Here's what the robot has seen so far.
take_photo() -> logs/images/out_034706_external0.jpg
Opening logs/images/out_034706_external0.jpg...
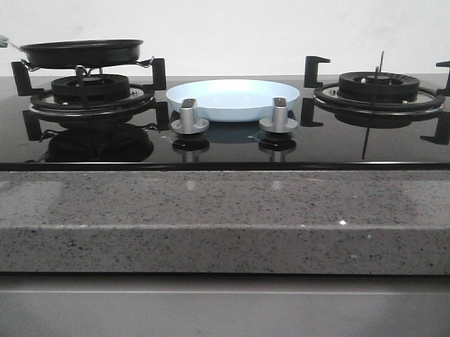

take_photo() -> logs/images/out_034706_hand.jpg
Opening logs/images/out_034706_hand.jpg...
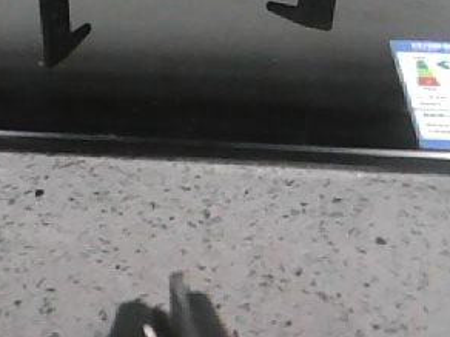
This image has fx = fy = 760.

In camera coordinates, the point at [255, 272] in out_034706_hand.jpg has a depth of 0.19m.
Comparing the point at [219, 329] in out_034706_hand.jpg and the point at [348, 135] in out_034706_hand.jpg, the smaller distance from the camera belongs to the point at [219, 329] in out_034706_hand.jpg.
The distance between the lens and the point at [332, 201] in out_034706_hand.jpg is 0.21m.
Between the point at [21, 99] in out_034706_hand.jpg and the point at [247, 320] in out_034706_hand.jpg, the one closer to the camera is the point at [247, 320] in out_034706_hand.jpg.
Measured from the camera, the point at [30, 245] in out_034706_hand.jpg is 0.19m away.
